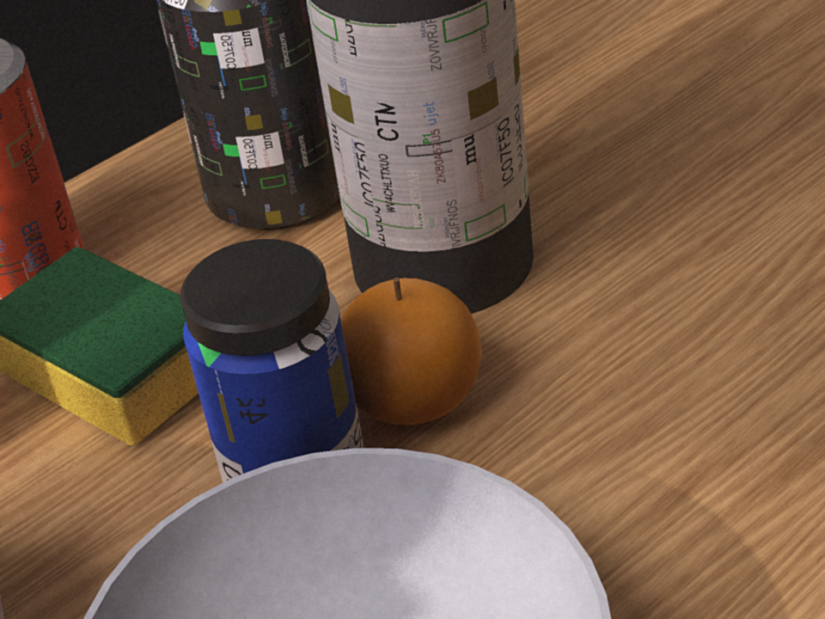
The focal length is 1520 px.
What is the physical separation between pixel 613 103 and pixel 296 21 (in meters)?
0.206

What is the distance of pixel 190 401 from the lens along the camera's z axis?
680 mm

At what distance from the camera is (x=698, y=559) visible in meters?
0.579

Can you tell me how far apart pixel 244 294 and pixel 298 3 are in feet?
0.629

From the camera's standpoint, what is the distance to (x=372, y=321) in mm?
621

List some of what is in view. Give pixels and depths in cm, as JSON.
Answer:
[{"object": "sponge", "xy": [99, 344], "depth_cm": 66.2}]

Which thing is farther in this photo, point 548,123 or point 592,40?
point 592,40

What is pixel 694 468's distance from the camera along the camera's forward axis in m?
0.615

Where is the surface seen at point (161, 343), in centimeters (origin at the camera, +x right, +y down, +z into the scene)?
(-10.8, 1.5, 65.7)

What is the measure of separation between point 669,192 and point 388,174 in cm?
17.4

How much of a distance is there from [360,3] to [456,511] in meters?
0.204

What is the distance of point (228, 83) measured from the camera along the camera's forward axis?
0.711 m

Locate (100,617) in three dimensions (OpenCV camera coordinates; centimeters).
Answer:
(-10.9, 10.8, 53.1)

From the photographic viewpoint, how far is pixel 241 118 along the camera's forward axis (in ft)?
2.372

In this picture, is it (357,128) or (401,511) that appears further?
(357,128)

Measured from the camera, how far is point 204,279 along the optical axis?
0.576 meters

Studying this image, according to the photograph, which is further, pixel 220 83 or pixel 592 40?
pixel 592 40

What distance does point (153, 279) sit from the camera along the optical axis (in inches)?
29.59
